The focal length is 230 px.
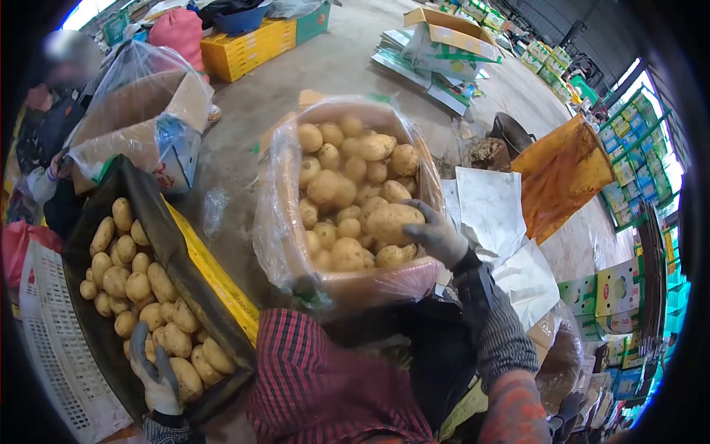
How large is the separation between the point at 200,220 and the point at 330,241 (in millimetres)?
581

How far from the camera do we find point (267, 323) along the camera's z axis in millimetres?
346

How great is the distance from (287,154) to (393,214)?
29.4 centimetres

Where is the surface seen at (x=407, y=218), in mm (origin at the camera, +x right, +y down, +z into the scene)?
(93, -11, 358)

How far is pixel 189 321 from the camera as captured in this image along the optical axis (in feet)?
1.05

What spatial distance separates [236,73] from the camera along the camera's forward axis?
96.9cm

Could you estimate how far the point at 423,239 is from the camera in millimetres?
357

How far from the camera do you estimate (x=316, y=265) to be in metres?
0.55

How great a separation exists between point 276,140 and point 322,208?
0.786 feet

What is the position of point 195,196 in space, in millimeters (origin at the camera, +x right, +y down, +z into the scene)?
(-627, -117, 772)

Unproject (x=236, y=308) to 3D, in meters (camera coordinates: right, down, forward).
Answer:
(-0.275, 0.203, 0.482)

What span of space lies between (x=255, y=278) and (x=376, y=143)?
0.60 meters

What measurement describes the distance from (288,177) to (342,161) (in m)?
0.22

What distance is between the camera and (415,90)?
121.7 cm

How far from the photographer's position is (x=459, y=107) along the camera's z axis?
1.27 metres

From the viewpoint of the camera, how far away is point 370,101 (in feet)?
1.99

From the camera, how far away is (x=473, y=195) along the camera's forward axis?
2.474ft

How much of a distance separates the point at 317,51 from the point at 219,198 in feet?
3.90
